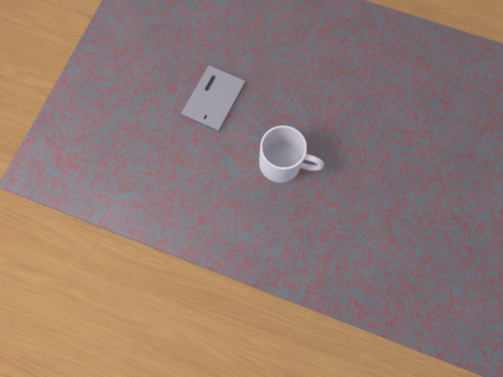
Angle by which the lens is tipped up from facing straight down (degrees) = 15
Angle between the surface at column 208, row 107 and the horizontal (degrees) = 0
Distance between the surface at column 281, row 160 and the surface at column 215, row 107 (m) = 0.160
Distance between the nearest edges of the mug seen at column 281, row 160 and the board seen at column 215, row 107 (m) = 0.090
